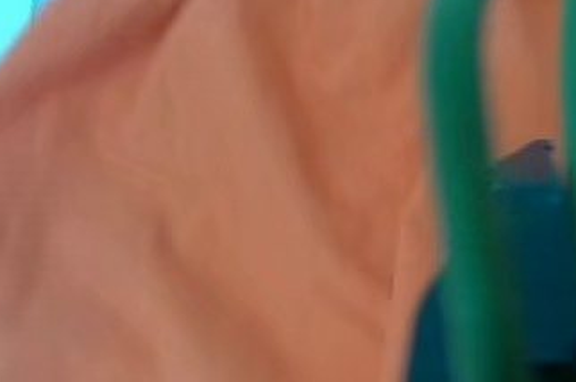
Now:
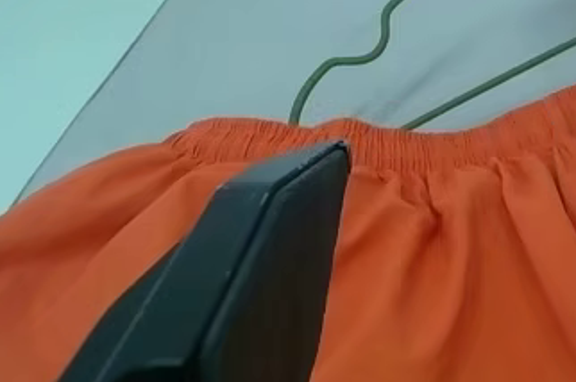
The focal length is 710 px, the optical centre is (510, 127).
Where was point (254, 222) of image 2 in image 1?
on the gripper
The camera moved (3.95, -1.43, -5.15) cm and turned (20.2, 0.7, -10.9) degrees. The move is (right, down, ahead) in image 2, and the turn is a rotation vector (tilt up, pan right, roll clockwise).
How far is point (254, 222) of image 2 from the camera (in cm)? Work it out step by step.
Same point in image 1: it moves with the camera, so can't triangulate
Depth ≈ 7.4 cm
